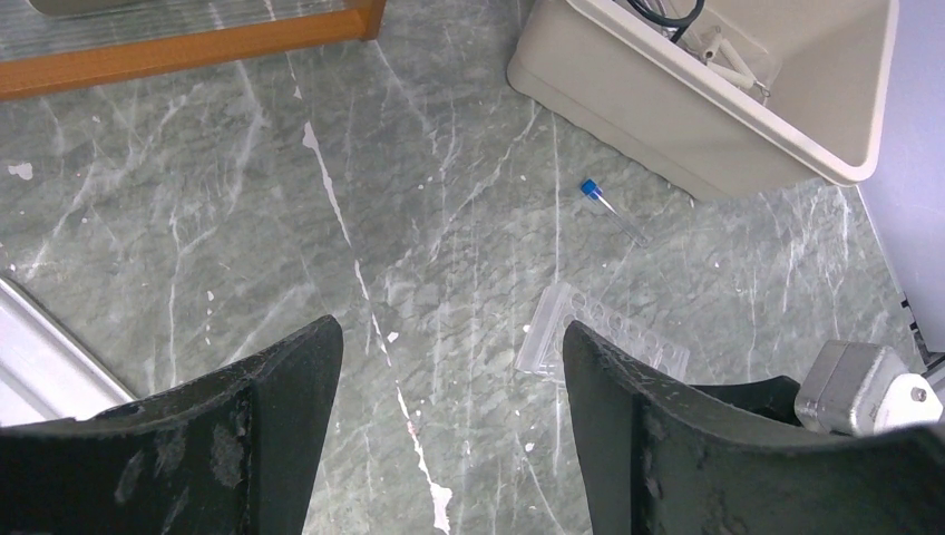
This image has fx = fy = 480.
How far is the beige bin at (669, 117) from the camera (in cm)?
37.7
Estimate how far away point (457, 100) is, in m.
0.414
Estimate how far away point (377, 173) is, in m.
0.381
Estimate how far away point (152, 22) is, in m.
0.341
